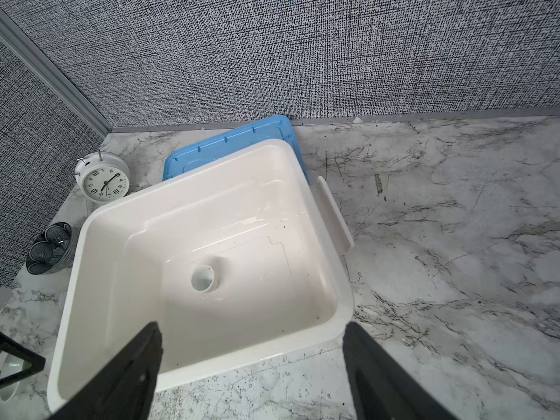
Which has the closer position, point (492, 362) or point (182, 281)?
point (492, 362)

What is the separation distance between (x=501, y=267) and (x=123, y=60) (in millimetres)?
849

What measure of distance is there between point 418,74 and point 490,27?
4.04 inches

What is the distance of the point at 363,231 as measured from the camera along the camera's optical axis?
424 millimetres

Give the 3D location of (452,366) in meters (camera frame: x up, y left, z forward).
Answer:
(-0.181, -0.211, 0.327)

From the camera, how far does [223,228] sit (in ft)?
1.441

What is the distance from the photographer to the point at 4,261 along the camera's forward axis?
1.782 feet

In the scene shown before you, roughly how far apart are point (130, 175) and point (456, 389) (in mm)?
746

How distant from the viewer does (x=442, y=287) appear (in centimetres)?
36.7

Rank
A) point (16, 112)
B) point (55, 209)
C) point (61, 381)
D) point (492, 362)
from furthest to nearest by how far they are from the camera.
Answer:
point (55, 209), point (16, 112), point (492, 362), point (61, 381)

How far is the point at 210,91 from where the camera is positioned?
0.589 metres

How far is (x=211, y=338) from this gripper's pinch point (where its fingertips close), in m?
0.343

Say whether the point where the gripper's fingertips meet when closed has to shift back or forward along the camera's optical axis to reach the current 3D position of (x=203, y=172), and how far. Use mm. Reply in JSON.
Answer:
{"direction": "forward", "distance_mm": 232}

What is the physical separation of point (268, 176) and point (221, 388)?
1.008ft

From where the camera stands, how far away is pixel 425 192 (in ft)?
1.431

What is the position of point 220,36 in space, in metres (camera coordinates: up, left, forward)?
(0.344, 0.127, 0.474)

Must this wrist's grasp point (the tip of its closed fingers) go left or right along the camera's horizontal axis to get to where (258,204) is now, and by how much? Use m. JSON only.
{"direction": "left", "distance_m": 0.029}

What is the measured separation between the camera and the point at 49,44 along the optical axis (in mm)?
533

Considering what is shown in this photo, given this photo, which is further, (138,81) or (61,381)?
(138,81)

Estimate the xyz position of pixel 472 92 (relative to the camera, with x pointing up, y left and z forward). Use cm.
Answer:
(21.2, -36.5, 49.2)

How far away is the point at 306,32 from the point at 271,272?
0.426 meters

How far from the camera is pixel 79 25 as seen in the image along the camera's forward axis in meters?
0.487

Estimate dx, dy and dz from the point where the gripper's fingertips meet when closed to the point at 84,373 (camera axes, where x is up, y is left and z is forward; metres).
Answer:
(-0.130, 0.213, 0.156)

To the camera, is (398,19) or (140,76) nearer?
(398,19)

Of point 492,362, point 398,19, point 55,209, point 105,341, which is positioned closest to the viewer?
point 105,341

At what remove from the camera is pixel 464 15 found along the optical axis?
0.397 metres

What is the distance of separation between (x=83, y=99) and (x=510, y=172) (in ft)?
3.482
